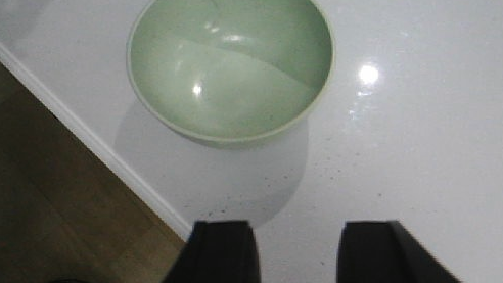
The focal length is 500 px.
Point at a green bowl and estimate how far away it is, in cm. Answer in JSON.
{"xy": [231, 46], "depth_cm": 38.8}
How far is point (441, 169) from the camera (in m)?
0.36
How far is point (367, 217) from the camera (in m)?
0.34
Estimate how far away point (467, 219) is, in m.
0.34
